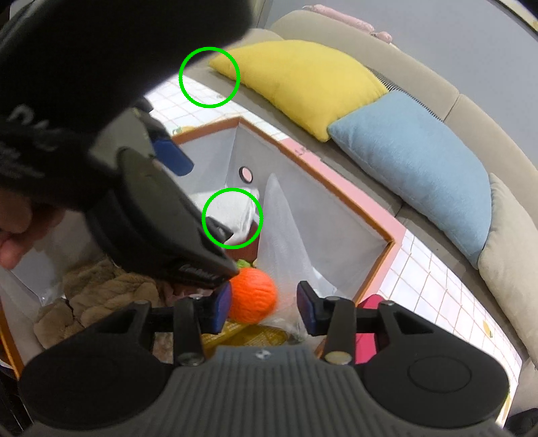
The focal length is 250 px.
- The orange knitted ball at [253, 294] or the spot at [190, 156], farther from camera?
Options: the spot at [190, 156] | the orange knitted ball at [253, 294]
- the spot at [190, 156]
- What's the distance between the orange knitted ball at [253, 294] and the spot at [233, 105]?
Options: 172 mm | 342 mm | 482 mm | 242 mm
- 482 mm
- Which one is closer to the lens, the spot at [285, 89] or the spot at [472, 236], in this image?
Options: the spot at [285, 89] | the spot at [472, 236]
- the spot at [472, 236]
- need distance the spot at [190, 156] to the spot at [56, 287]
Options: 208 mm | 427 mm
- 208 mm
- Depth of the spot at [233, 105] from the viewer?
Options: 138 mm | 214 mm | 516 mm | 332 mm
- 516 mm
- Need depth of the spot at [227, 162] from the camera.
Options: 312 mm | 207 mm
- 312 mm
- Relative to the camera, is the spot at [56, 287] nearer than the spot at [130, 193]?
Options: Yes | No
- No
